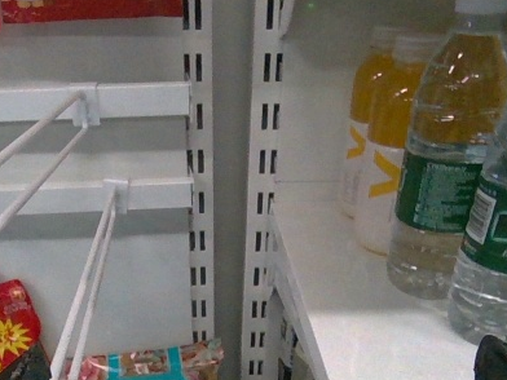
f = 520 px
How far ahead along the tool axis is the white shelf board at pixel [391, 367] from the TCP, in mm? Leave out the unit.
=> 187
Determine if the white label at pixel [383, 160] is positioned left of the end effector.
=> No.
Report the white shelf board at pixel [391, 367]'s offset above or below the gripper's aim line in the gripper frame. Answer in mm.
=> down by 172
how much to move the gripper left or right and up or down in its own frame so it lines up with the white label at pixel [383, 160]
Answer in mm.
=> right by 136, down by 84
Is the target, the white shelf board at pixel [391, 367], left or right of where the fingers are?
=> right
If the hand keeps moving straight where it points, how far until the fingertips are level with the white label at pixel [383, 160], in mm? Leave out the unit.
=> 341
